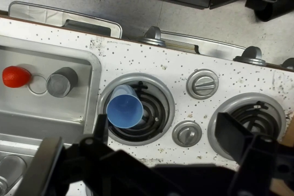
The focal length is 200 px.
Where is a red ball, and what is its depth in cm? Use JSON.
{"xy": [16, 77], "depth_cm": 36.2}
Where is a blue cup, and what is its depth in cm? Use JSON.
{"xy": [125, 111], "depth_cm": 26.0}
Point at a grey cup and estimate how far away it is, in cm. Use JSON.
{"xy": [59, 84], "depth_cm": 33.7}
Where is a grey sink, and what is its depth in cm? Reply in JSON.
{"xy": [22, 104], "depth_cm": 41.3}
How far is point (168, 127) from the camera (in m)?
0.341
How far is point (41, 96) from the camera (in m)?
0.407
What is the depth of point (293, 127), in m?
0.342
